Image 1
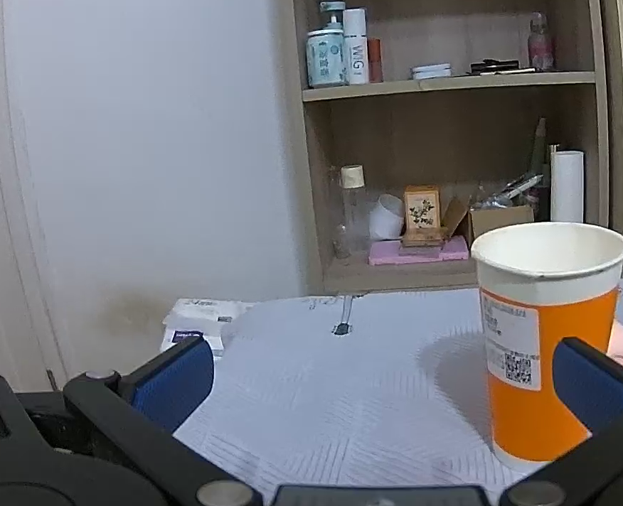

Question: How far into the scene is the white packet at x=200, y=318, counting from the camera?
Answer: approximately 105 cm

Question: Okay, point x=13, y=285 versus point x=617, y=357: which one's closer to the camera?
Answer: point x=617, y=357

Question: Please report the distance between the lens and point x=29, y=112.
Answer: approximately 122 cm

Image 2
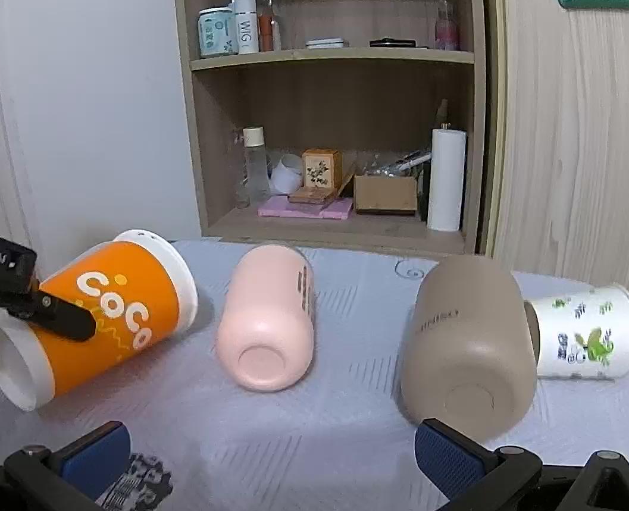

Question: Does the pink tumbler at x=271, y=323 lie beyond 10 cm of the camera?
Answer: yes

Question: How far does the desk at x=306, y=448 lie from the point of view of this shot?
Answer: approximately 22 cm

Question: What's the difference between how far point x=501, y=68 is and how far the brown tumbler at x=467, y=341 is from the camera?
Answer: approximately 34 cm

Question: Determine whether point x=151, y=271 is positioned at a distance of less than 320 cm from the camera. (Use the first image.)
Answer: yes

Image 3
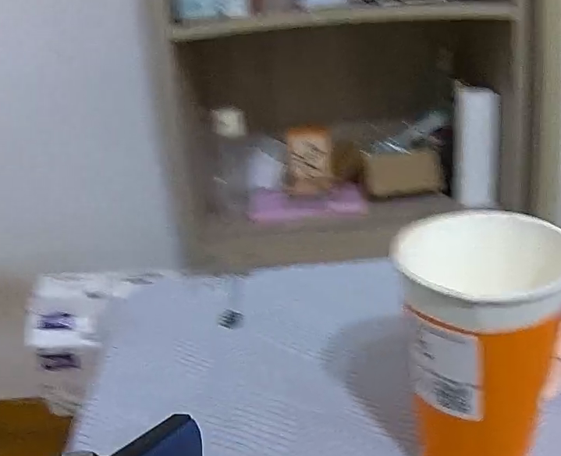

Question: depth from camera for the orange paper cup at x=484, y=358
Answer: approximately 22 cm

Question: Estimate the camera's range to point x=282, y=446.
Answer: approximately 33 cm

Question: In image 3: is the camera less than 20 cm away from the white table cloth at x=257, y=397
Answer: no

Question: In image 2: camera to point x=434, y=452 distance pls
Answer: approximately 11 cm

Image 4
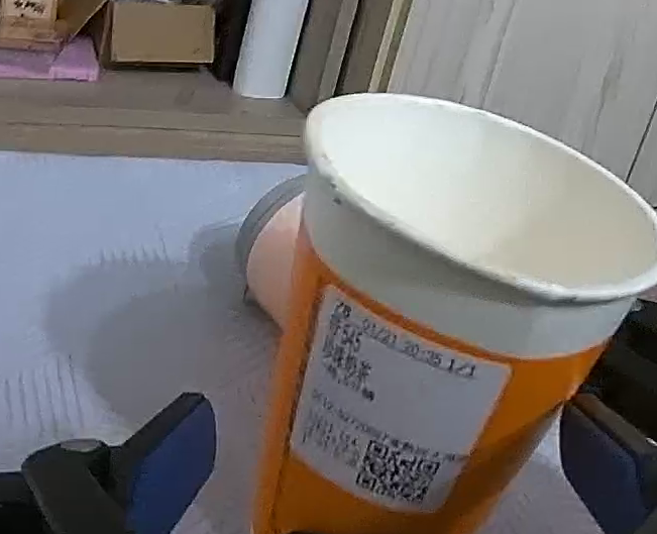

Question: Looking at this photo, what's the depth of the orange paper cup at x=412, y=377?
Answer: approximately 14 cm

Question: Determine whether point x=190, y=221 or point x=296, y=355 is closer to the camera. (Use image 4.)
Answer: point x=296, y=355

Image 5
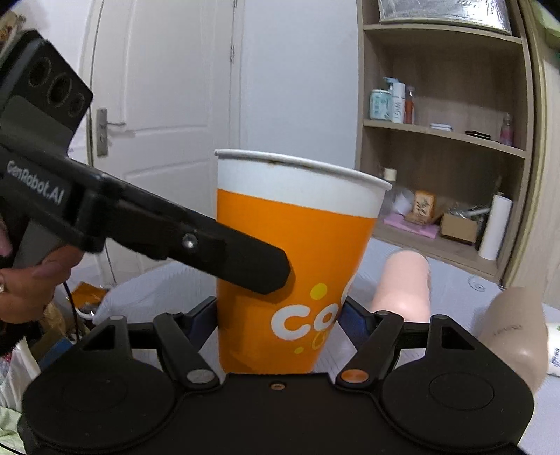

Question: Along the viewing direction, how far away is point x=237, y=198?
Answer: approximately 9 cm

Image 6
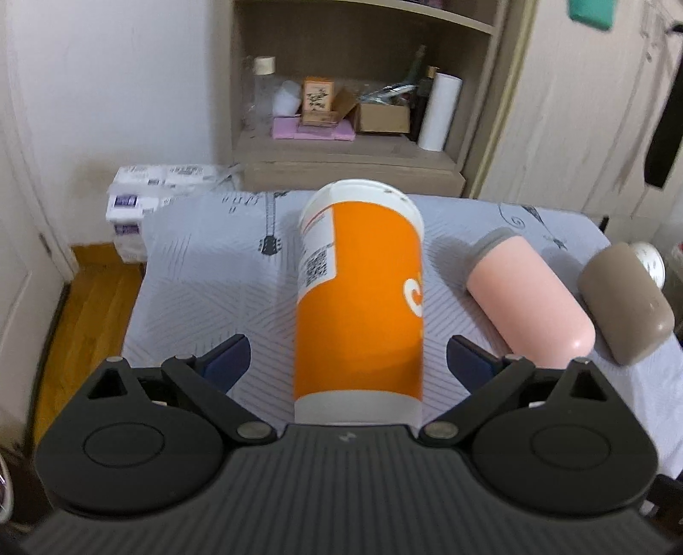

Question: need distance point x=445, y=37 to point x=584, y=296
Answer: approximately 64 cm

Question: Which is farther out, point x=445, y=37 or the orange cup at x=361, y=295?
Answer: point x=445, y=37

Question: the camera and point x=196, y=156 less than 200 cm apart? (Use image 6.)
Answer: yes

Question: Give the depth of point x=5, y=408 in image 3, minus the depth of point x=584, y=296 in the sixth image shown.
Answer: 111 cm

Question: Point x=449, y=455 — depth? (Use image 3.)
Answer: approximately 26 cm

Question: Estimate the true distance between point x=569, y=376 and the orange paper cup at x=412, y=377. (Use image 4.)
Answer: approximately 3 cm

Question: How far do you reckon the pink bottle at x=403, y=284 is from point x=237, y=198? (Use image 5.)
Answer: approximately 20 cm

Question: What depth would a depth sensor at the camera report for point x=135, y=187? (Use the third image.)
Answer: approximately 114 cm

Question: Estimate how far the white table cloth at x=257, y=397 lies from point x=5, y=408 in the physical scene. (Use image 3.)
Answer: approximately 127 cm

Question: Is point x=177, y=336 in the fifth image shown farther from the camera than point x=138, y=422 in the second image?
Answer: no

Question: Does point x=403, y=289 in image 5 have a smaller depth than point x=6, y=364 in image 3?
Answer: yes

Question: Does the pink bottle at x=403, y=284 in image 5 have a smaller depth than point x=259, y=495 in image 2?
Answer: no

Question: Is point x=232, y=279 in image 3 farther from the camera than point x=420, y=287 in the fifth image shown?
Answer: yes

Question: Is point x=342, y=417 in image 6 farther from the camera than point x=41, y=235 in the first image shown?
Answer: no

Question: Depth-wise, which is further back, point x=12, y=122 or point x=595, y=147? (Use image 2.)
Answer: point x=12, y=122

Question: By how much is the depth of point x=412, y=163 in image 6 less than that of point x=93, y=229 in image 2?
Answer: 66 cm

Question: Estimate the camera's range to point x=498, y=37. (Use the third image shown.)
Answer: approximately 77 cm

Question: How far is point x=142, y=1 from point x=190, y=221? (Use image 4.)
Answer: approximately 46 cm

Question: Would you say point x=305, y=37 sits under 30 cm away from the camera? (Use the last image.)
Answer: no

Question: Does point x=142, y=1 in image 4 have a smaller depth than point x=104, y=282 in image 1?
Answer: yes

